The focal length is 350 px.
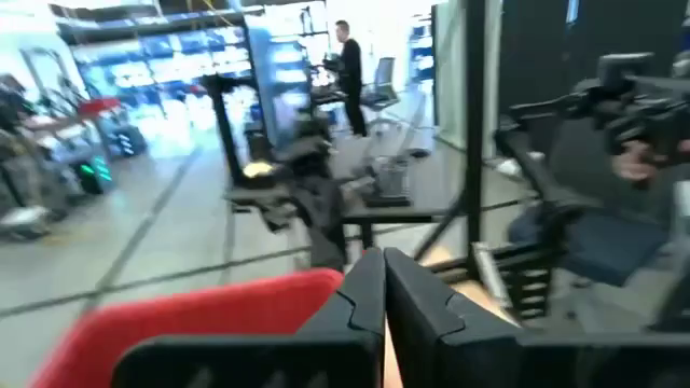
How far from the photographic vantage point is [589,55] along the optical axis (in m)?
2.74

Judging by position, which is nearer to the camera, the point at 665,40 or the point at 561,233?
the point at 561,233

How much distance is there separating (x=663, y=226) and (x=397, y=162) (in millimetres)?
1185

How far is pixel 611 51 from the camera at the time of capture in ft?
8.41

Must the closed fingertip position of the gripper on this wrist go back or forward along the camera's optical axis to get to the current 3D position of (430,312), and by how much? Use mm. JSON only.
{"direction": "back", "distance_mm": 44}

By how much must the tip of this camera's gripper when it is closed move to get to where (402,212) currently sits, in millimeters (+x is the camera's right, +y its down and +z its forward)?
(165, 30, 1007)

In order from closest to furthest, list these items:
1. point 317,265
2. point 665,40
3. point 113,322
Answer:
1. point 113,322
2. point 317,265
3. point 665,40

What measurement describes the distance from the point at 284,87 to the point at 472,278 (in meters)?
0.91

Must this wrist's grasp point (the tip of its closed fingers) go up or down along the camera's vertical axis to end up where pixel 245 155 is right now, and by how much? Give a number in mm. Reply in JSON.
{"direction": "up", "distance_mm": 173}

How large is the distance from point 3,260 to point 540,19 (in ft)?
17.78

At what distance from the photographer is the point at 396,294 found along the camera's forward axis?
83mm

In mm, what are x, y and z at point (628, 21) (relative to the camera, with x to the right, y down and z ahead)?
(1962, -1236, 2416)

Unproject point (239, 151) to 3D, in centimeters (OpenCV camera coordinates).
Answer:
(-39.1, -16.7, 126.5)

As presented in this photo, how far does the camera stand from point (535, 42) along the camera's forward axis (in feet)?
10.64

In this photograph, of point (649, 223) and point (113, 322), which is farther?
point (649, 223)

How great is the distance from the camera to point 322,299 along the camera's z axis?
0.66 m

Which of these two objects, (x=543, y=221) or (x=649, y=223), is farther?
(x=649, y=223)

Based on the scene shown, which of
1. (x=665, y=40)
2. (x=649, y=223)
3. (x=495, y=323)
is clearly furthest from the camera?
(x=665, y=40)

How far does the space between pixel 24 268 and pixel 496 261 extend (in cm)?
388.3

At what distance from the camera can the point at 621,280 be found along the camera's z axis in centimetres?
132.6

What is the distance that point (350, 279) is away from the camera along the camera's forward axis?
7.9cm

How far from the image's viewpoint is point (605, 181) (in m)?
1.67

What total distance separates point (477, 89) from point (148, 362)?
2.535ft

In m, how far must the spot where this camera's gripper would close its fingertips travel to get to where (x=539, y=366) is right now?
0.07

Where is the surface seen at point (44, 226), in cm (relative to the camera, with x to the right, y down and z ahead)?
(-331.9, 32.1, 377.7)

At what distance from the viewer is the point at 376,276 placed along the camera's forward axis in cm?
8.3

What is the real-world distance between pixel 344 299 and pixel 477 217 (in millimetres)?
818
